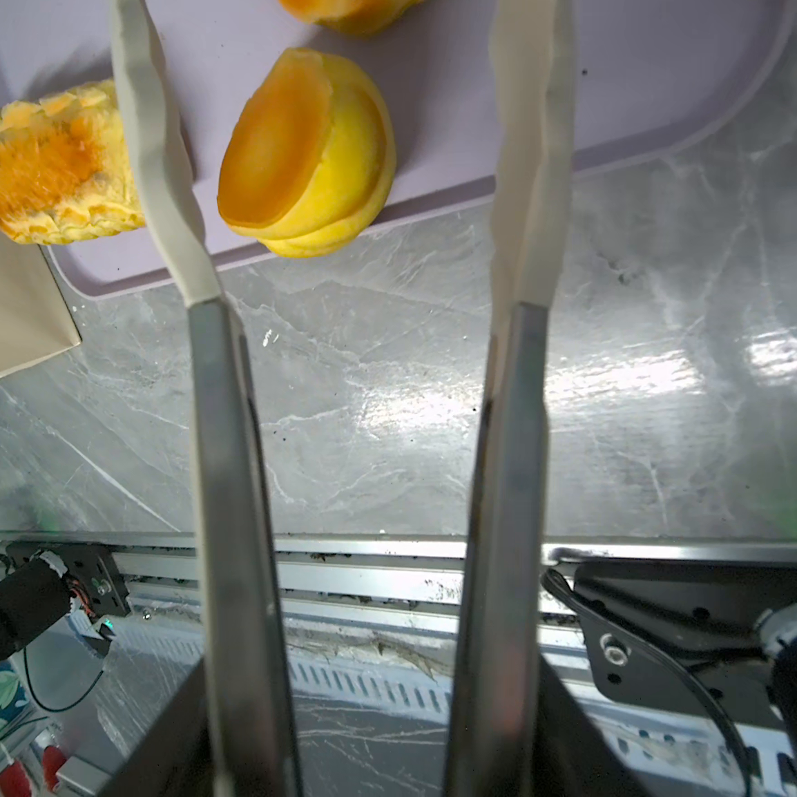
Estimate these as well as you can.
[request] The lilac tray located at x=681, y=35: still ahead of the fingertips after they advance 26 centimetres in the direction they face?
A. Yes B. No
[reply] B. No
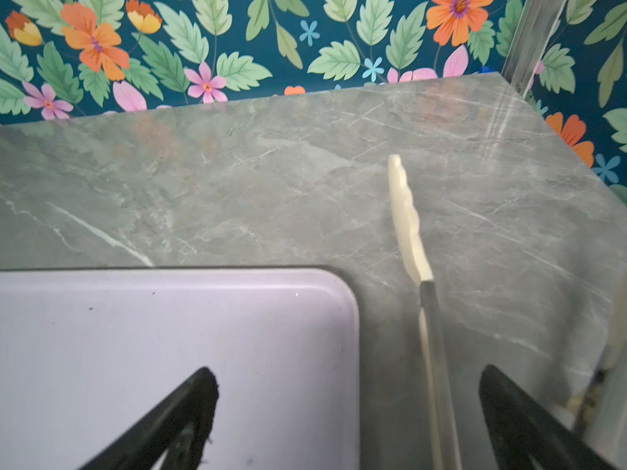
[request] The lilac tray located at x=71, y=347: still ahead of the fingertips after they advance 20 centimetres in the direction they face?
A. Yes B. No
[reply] B. No
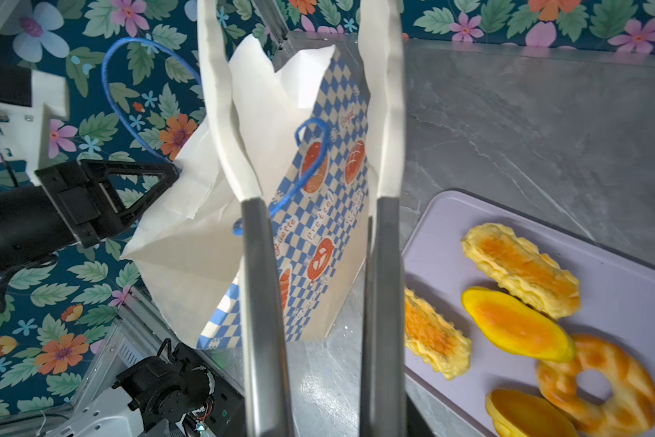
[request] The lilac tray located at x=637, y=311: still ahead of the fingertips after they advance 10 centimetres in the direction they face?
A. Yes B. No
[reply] A. Yes
